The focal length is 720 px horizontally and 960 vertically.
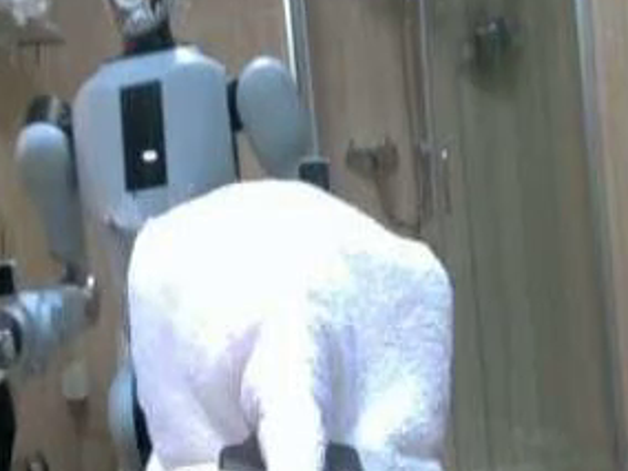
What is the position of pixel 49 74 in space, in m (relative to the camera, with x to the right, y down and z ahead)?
(-1.019, -0.470, 2.662)

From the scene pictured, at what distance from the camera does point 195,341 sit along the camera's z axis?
0.21 metres

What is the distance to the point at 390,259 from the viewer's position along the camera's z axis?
236mm

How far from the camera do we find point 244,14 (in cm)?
268.6

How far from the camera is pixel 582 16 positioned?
2.08 meters

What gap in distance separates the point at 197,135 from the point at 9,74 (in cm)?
162.2

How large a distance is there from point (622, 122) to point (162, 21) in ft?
4.19

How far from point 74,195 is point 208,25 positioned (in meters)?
1.59

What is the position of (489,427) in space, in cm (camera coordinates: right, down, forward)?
(56.6, 46.6, 237.4)

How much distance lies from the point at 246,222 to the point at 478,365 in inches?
88.09

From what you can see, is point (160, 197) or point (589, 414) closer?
point (160, 197)

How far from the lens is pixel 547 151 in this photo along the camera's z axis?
2.33 metres

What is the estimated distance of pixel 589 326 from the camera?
229.4 cm

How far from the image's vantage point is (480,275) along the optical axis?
235.2 cm

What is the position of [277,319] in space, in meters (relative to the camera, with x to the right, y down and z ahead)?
(-0.011, 0.018, 0.202)

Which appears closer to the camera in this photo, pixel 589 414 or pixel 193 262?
pixel 193 262

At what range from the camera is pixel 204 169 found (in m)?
1.11

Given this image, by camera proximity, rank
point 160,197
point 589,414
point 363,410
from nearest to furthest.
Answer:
point 363,410 < point 160,197 < point 589,414

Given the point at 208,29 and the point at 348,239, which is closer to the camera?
the point at 348,239

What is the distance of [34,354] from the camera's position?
107.5 cm

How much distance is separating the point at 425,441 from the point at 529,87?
2240 mm

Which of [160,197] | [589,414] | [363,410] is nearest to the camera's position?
[363,410]

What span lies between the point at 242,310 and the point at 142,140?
3.036ft
